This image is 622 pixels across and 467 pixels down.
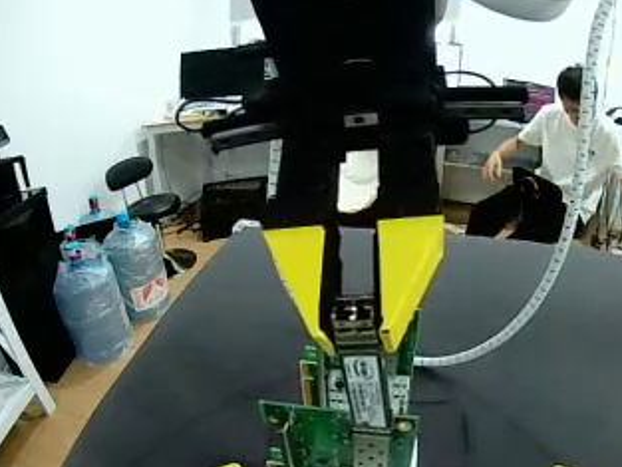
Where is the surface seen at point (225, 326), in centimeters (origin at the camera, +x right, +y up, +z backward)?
(-9.9, -10.2, -46.2)

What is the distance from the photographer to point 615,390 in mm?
315

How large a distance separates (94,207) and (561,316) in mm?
2223

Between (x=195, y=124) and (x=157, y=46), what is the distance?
2.679 feet

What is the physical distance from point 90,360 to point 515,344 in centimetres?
168.3

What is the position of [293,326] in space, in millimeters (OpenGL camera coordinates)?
(-21, -102, -455)

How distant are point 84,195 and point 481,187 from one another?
2.512 m

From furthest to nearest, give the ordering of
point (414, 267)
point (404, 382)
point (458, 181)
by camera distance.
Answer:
point (458, 181) → point (404, 382) → point (414, 267)

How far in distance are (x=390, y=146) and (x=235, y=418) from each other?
0.899 ft

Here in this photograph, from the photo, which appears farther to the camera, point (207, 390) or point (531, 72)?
point (531, 72)

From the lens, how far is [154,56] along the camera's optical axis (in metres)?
2.623

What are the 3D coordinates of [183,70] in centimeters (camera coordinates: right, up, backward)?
(-94.6, 119.4, -278.0)

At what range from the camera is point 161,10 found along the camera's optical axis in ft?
8.474

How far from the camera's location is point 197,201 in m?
3.212

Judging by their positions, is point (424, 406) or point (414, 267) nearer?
point (414, 267)

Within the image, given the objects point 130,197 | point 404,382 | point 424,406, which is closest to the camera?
point 404,382

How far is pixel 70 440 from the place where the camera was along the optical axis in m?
1.180

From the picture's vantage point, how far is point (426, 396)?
343mm

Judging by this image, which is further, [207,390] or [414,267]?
[207,390]

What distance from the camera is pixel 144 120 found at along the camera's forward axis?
262.8 cm

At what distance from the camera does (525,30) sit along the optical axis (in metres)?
2.414

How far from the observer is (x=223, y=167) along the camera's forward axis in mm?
3283

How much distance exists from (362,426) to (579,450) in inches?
9.99
